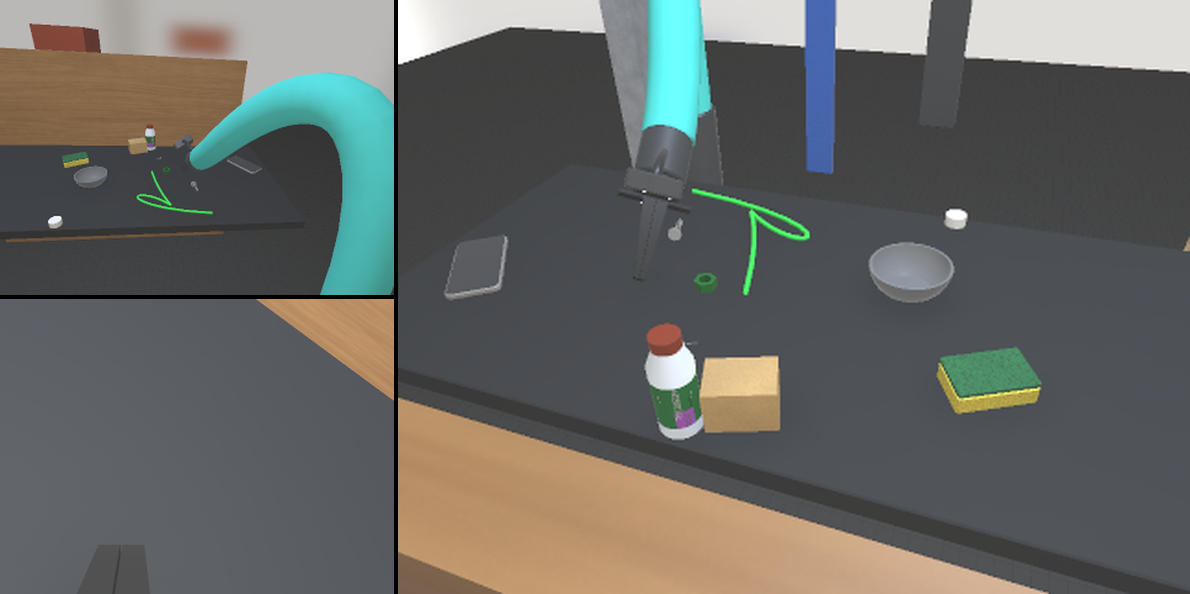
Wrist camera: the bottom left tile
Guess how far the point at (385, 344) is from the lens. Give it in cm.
roughly 52.1 centimeters
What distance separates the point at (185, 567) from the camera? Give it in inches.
roughly 5.2 inches
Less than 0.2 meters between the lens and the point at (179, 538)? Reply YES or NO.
YES
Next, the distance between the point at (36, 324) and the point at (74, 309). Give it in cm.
roughly 2.3 centimeters
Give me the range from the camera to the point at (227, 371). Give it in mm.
roughly 202 millimeters
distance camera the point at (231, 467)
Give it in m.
roughly 0.168 meters
